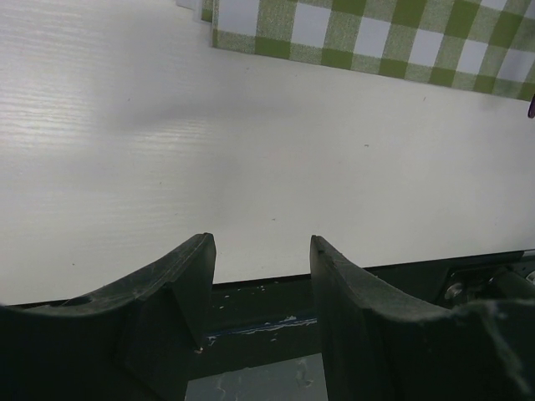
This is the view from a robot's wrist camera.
From the fingertips, how far forward (along the gripper axis) is the cloth seen at (x=469, y=45)? I need it in centimeters.
Answer: 18.7
How far left/right must the TCP travel to sit in line with the cloth seen at (x=469, y=45)? I need it in centimeters. Positive means right.
Answer: 16.4
